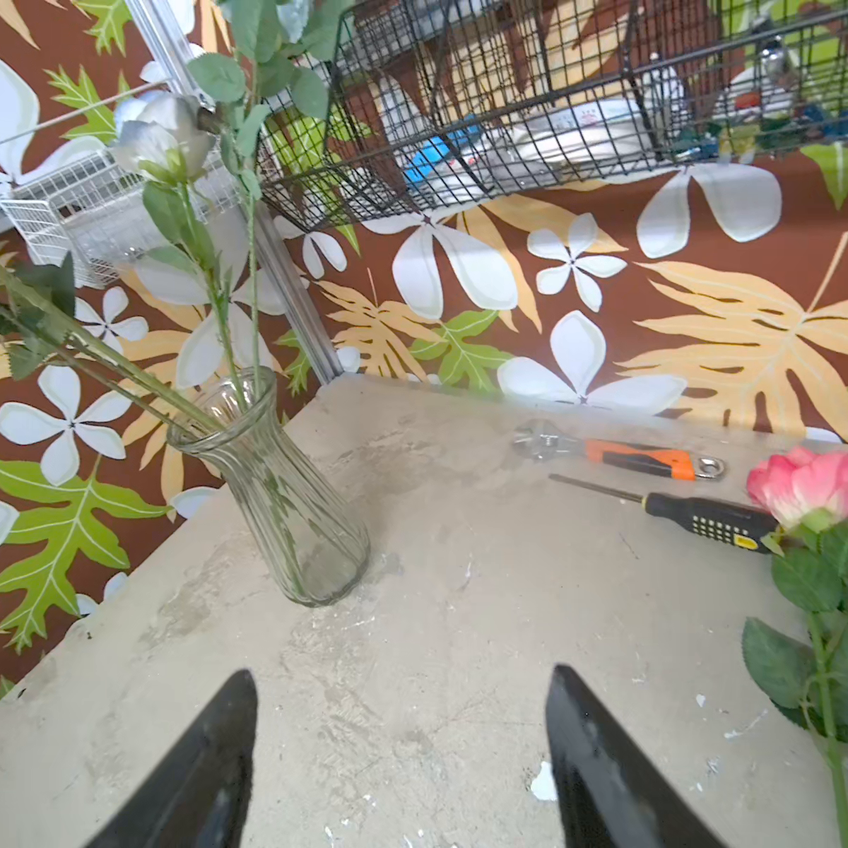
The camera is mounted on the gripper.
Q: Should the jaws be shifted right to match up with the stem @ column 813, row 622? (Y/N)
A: Y
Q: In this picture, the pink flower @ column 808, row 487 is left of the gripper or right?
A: right
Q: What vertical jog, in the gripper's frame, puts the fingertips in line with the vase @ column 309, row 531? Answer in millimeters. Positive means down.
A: 193
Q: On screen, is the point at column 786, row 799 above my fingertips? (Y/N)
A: N
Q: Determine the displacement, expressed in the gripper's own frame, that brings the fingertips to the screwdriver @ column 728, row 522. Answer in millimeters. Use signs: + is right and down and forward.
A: [250, 138, 233]
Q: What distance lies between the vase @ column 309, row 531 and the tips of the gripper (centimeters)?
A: 36
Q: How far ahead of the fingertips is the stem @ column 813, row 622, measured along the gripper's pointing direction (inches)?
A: 6
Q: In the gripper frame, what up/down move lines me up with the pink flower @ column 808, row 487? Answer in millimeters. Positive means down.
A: 95
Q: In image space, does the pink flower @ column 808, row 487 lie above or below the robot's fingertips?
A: above
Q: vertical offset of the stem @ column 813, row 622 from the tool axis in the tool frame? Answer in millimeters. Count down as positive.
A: 154
